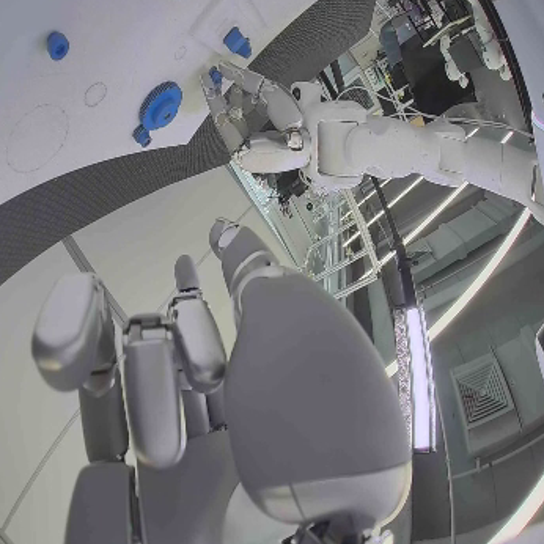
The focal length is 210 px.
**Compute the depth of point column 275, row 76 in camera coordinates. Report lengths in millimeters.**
420

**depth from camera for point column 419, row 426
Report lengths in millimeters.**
446

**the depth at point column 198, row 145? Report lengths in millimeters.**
454

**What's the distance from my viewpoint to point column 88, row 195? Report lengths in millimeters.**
237

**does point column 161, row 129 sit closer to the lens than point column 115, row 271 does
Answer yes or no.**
Yes

